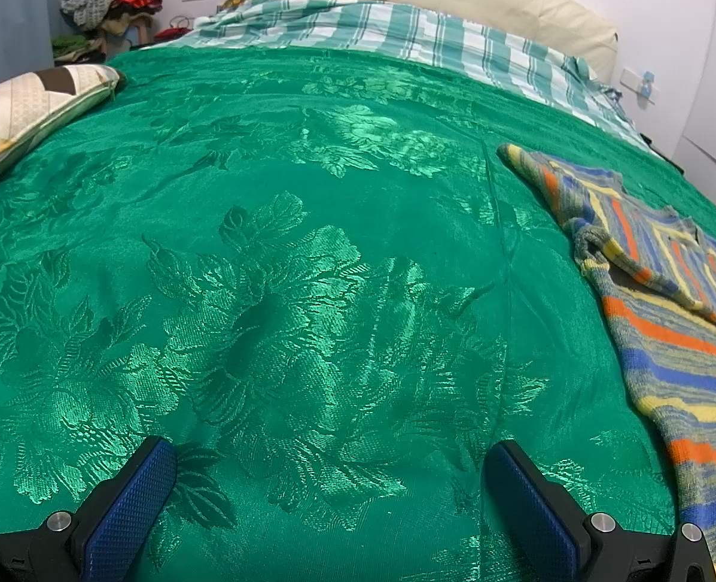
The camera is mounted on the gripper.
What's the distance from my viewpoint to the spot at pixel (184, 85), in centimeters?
35.3

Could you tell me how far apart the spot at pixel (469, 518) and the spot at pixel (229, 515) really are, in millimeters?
66

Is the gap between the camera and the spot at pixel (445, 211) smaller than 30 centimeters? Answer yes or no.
Yes

